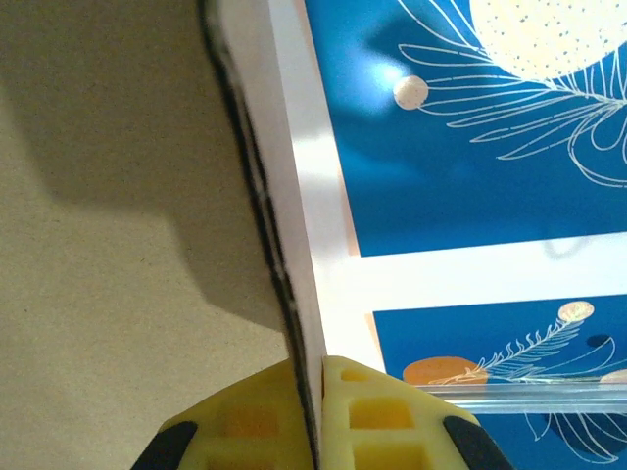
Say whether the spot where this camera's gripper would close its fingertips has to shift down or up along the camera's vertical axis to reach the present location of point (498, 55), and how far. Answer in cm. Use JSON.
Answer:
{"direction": "up", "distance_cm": 20.7}

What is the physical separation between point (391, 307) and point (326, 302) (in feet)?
0.346

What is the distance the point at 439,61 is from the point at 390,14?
0.066 meters

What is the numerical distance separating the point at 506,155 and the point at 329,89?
21.3 cm

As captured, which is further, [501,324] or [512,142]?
[501,324]

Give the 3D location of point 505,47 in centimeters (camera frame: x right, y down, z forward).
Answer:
(18.1, -17.7, 36.1)

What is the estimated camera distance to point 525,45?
1.176 feet

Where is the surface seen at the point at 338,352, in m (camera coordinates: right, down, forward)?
(0.046, 0.223, 0.725)

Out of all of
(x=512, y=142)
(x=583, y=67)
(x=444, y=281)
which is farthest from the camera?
(x=444, y=281)

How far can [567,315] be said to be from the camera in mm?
595

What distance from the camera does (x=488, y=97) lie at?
0.393 meters

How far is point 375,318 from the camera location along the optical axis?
64.9 cm

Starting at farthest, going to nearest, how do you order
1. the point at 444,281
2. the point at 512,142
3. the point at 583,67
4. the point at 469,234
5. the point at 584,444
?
the point at 584,444
the point at 444,281
the point at 469,234
the point at 512,142
the point at 583,67

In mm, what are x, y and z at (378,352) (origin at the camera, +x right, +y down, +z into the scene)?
(120, 218, 714)

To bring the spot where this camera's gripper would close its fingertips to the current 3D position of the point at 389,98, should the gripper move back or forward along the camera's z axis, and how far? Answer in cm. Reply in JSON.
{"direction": "forward", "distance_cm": 31.1}

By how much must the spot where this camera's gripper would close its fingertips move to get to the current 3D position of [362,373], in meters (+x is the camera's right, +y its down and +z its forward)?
(0.009, -0.006, -0.013)

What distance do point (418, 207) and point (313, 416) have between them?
45.2 cm

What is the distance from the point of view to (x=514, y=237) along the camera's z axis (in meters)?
0.507

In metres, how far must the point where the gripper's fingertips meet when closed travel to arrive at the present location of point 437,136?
0.388

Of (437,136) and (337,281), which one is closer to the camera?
(437,136)

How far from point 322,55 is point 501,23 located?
167mm

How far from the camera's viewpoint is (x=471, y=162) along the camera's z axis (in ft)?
1.452

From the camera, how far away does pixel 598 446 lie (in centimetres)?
66.4

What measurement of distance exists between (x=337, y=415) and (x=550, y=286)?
601mm

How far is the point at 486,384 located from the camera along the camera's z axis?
2.456 feet

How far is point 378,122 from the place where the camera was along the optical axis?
0.424m
